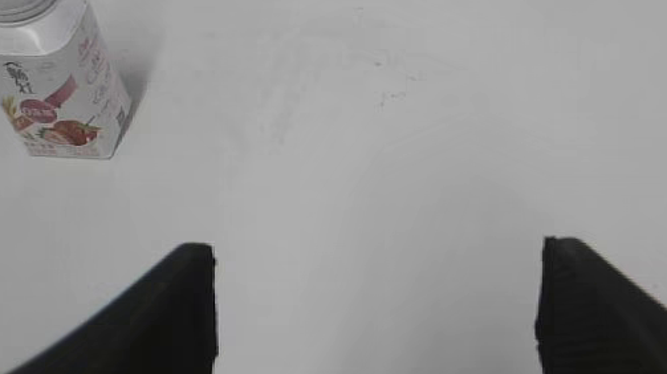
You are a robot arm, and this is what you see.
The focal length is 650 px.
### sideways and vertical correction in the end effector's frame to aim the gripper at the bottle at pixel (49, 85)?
left by 17.8 centimeters, down by 4.3 centimeters

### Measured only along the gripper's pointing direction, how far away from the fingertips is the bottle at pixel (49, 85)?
approximately 25.0 centimeters

